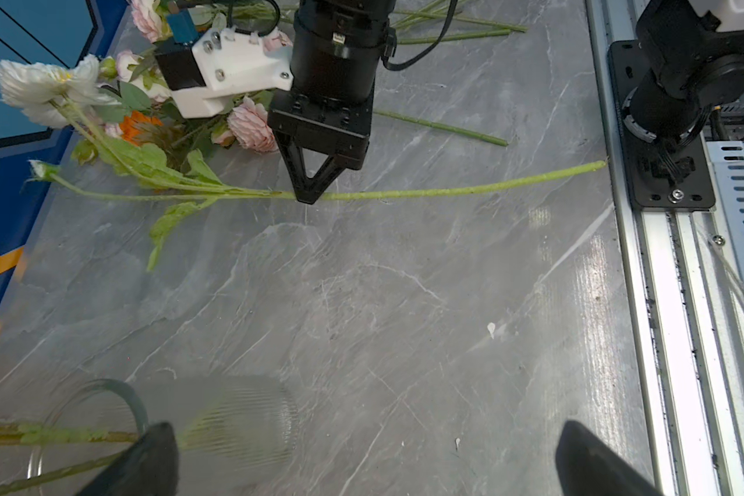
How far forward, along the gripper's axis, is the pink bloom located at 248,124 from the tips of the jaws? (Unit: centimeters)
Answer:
40.1 cm.
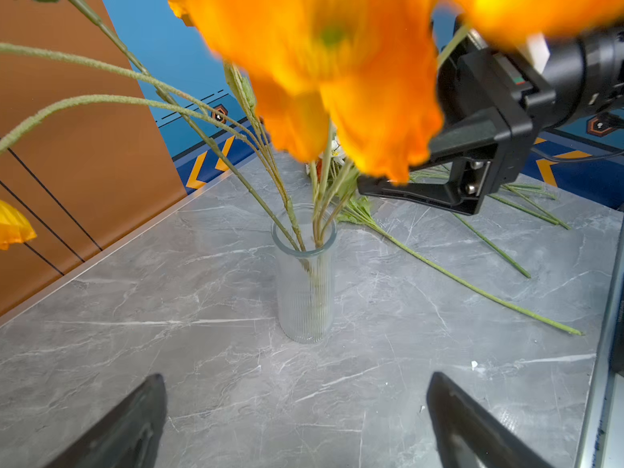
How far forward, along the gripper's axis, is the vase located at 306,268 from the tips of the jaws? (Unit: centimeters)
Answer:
16.6 cm.
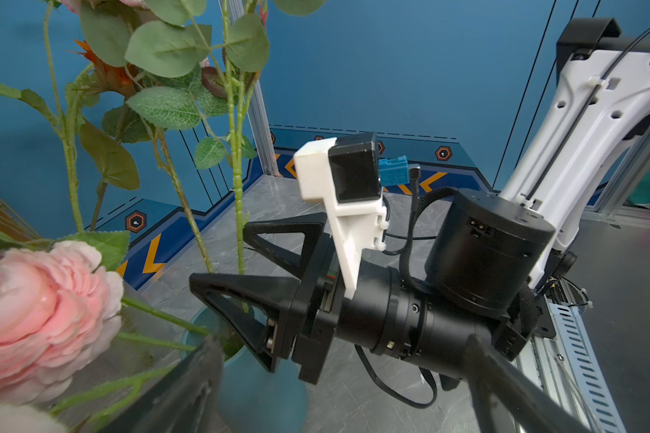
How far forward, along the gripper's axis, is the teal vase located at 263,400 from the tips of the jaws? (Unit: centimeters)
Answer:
8.4 cm.
